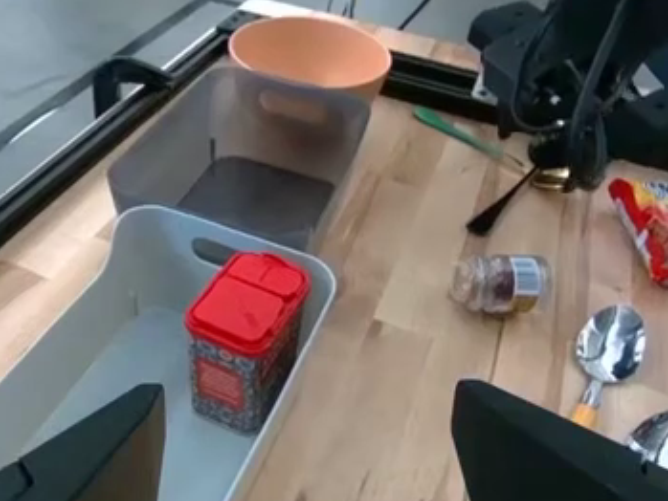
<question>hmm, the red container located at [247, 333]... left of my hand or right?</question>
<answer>Left, as far as I can tell.</answer>
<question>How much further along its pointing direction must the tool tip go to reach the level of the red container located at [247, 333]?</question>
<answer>Looks like 0.186 m.</answer>
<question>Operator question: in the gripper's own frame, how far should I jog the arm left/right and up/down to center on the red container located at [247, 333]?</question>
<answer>Move 0.015 m left and 0.066 m down.</answer>
